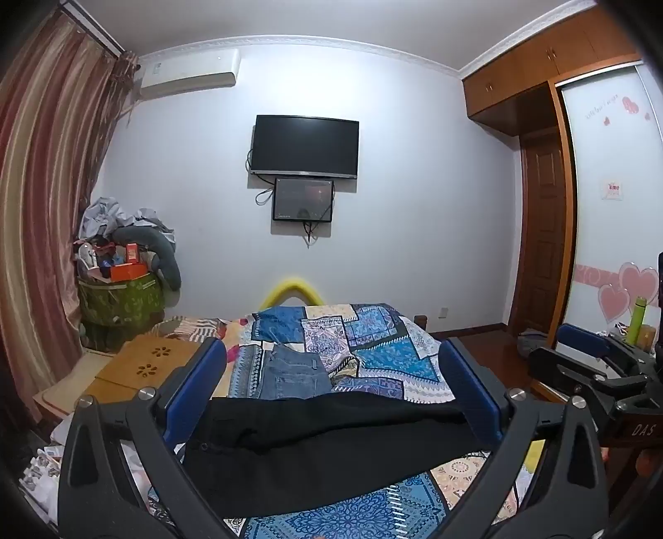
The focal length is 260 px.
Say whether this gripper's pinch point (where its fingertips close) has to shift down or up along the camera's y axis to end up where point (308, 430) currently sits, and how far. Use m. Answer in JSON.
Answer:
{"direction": "down", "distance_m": 0.267}

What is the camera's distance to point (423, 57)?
156.2 cm

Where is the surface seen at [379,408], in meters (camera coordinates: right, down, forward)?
(0.100, 0.299, 0.475)

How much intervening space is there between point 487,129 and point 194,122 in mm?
2549

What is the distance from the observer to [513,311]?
2.059 meters

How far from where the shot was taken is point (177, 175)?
1506 mm

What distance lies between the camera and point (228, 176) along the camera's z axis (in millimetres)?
1581

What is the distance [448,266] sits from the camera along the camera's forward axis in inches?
77.71

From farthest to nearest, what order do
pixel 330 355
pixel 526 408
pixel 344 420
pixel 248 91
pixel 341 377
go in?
pixel 248 91
pixel 330 355
pixel 341 377
pixel 344 420
pixel 526 408

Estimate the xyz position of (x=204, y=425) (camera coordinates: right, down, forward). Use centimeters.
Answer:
(-26.4, 32.8, 40.4)

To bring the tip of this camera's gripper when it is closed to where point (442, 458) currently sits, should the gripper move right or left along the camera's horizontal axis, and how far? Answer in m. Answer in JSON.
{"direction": "right", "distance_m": 0.184}

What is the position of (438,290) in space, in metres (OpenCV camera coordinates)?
(0.888, 0.195, 1.996)

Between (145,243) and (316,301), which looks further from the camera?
(316,301)

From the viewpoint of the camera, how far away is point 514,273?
2080 millimetres

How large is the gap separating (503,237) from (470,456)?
2.332m

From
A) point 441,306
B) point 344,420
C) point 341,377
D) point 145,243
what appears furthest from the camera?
point 441,306

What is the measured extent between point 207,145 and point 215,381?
1874 mm

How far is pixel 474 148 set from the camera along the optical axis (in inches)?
72.57

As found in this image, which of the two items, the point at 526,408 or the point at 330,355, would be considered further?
the point at 330,355

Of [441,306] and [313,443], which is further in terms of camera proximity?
[441,306]

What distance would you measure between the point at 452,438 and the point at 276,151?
1.714 metres

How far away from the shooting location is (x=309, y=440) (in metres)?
0.376

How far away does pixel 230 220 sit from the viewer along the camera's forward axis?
1.637 metres

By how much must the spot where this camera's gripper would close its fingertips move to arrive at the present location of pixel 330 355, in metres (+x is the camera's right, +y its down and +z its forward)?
(-0.005, 0.269, 0.710)

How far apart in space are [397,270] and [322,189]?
82.4cm

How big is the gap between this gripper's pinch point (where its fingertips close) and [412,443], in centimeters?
38.6

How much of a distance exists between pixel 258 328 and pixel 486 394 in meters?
0.952
